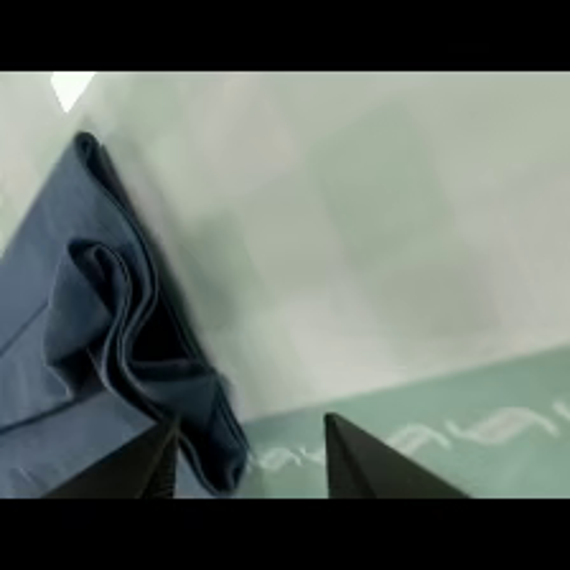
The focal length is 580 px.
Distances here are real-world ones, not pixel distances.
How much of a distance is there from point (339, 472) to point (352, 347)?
5.7 centimetres

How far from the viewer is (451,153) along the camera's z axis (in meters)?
0.169

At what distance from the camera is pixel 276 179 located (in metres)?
0.216

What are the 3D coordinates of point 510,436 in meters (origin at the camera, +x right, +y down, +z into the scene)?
(0.084, 0.038, 0.188)

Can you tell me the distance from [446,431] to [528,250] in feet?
0.232

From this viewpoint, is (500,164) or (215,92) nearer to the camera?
(500,164)

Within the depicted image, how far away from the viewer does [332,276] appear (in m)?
0.214

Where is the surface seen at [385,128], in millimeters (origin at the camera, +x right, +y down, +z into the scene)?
(43, -58, 181)

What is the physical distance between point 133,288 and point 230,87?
10.0cm

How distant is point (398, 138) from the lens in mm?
179

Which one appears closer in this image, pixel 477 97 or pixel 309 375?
pixel 477 97

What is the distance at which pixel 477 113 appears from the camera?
16.1 centimetres

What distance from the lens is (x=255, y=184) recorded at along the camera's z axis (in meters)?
0.225

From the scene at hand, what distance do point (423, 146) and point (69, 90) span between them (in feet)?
0.597

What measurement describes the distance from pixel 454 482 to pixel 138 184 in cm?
18.4

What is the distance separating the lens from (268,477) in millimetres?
281

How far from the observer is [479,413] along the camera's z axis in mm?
192

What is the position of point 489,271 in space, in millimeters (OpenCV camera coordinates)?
(72, -14, 174)

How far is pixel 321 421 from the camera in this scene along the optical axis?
0.243m

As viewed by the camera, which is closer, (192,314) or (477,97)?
(477,97)

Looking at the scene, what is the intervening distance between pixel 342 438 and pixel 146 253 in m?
0.137
